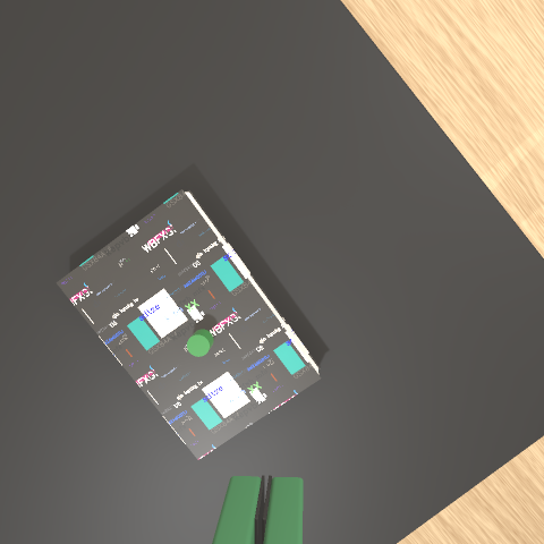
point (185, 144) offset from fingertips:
0.11 m to the left / 0.14 m up / 0.34 m forward
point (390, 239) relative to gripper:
0.09 m to the right / 0.05 m up / 0.34 m forward
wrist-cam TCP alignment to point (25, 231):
0.27 m to the left / 0.06 m up
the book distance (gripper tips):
0.33 m
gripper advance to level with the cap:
0.30 m
